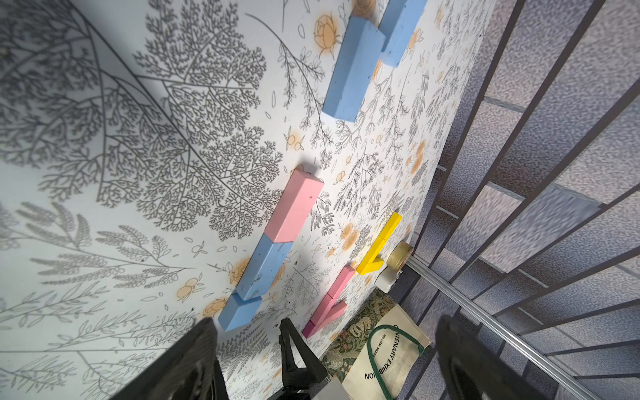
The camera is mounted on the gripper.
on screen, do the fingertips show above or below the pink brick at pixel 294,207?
The fingertips appear below the pink brick at pixel 294,207 in the image.
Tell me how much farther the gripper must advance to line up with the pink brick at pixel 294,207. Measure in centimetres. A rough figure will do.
About 10 centimetres, forward only.
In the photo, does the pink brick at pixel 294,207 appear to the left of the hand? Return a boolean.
true
